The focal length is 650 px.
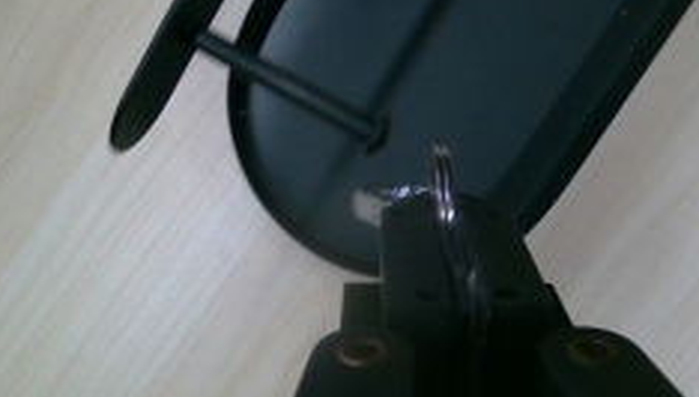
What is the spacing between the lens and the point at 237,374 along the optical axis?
31.6 centimetres

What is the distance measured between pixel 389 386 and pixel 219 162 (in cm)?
25.0

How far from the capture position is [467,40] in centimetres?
29.7

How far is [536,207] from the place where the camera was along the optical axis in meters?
0.30

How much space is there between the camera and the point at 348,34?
11.70 inches

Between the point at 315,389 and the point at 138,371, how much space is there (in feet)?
0.91

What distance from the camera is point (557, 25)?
11.63 inches

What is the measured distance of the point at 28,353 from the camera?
31.8 centimetres

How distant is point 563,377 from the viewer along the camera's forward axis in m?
0.07

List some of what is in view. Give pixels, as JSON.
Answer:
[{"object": "key ring", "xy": [443, 204]}]

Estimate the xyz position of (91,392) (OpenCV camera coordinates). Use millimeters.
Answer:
(-126, 95, 320)

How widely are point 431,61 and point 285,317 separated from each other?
0.14 m

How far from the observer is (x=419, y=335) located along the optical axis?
0.260 ft

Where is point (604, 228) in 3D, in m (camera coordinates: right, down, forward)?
(0.122, 0.014, 0.303)

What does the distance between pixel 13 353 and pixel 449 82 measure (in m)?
0.25
